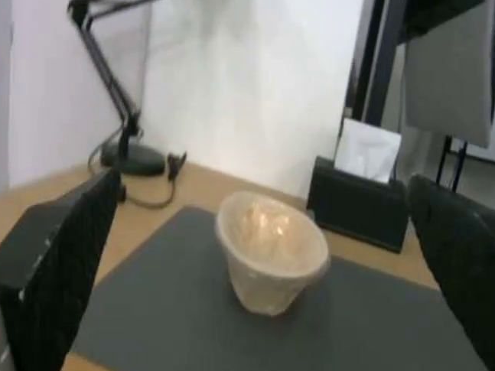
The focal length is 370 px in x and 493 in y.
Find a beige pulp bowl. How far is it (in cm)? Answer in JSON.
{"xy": [276, 248], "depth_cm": 55.5}
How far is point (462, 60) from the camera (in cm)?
168.4
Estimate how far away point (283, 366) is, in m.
0.399
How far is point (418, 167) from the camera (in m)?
2.824
